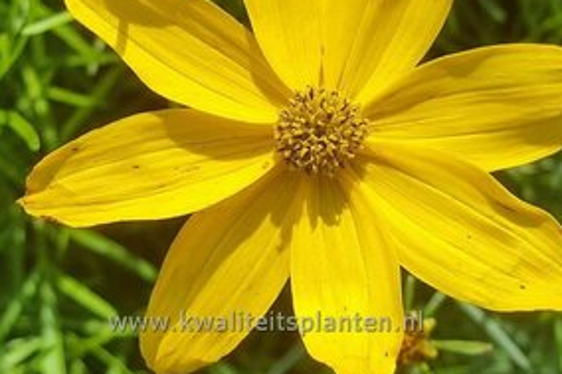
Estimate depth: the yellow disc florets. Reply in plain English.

The camera is separated from the yellow disc florets by 0.139m.

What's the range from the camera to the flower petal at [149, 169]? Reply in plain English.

The estimated depth of the flower petal at [149, 169] from the camera is 0.137m.

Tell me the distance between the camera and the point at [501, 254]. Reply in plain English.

The range from the camera to the point at [501, 254] is 0.139m.

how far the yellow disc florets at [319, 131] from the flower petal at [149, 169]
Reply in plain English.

Measured in 3D, the distance from the yellow disc florets at [319, 131] to the flower petal at [149, 169] is 0.015m.

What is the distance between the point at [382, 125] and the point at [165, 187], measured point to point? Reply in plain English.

A straight line from the point at [382, 125] to the point at [165, 187] would be 0.020m long.

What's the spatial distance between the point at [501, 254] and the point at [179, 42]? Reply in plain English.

The vector from the point at [501, 254] to the point at [179, 42] has a length of 0.033m.

